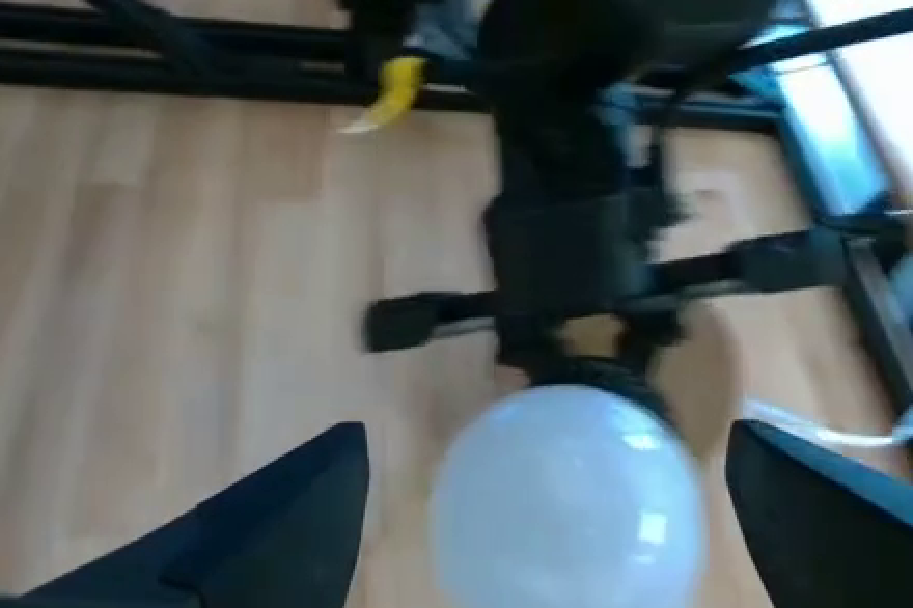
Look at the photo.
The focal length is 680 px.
In which direction and by how much should the end effector translate sideways to align with the bulb? (Unit: cm) Answer in a sentence.
Answer:
To be in line with the bulb, the fingertips should slide 0.6 cm right.
In the approach direction, what's the distance between the fingertips and the bulb? (Unit: cm) Answer in a sentence.
Answer:
Measured along the approach axis, the fingertips are short of the bulb by 3.0 cm.
Along the gripper frame's vertical axis, how far is the bulb from where the gripper points? (Unit: cm) Answer in a sentence.
Answer:
In the eye-in-hand camera, the up/down gap between the gripper's aim and the bulb is 3.1 cm down.
